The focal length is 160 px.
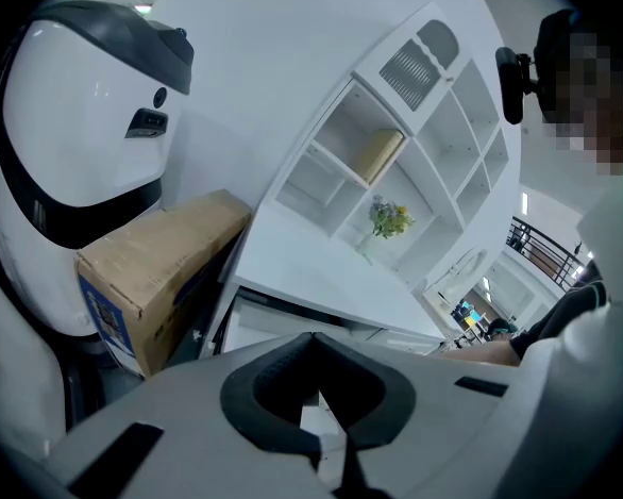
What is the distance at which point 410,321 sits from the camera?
0.50 metres

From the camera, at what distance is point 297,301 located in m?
0.26

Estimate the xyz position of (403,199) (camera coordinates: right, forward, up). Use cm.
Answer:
(56.4, 89.1, 31.1)

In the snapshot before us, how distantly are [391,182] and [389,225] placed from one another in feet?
0.85

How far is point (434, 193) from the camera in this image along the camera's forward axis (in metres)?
0.74

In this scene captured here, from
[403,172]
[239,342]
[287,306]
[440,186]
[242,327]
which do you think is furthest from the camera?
[403,172]

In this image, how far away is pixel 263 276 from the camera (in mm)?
247

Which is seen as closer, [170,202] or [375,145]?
[375,145]

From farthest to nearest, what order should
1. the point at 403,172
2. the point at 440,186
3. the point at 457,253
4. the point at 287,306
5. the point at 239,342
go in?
the point at 457,253 > the point at 403,172 > the point at 440,186 > the point at 287,306 > the point at 239,342

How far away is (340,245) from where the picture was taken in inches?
29.06

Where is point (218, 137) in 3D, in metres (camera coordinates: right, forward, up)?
(-0.409, 0.573, 0.498)

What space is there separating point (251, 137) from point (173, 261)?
623 millimetres

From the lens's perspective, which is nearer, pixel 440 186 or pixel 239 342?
pixel 239 342

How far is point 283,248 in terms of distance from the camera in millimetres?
364

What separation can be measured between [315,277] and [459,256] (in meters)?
1.83

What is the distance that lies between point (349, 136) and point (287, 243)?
62.0cm

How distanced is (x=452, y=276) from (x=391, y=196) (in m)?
1.38

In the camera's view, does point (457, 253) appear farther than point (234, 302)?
Yes

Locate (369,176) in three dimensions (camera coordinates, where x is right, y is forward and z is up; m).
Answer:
(0.215, 0.553, 0.275)

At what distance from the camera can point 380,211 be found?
2.481 feet

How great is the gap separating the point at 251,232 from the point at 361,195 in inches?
17.53

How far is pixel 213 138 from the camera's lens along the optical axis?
0.57 meters

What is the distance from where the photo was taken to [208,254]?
365 mm
